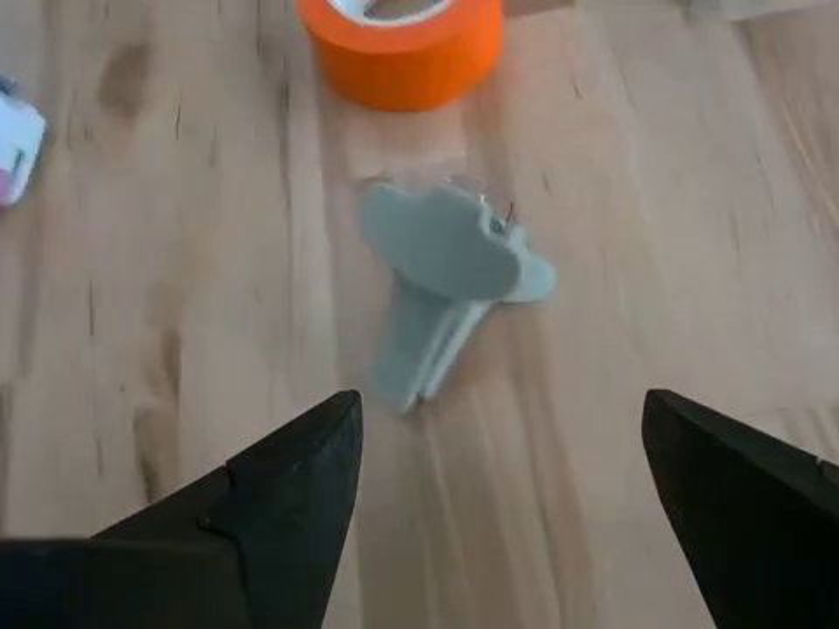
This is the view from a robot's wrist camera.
How far should the fingers shift up or down, in the wrist frame, to be in line with the orange tape roll (centimeters)?
up 6.7

Should the jaws be shifted right to match up with the orange tape roll? Return a boolean.
False

How far ahead along the tool axis is the orange tape roll from the TCP (centimeters)? Digits only.
7.9

